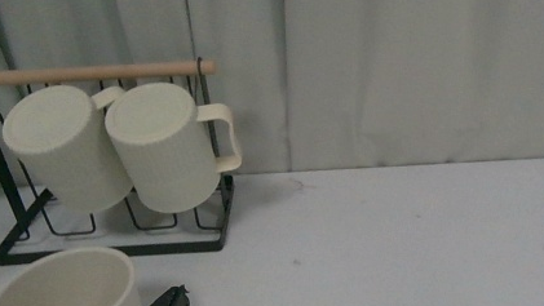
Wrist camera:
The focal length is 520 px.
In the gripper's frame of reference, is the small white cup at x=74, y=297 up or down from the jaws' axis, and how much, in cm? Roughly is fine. down: 21 cm
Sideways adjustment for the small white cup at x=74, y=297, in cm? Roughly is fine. left: 21 cm
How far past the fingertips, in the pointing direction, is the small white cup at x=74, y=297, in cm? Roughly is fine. 22 cm
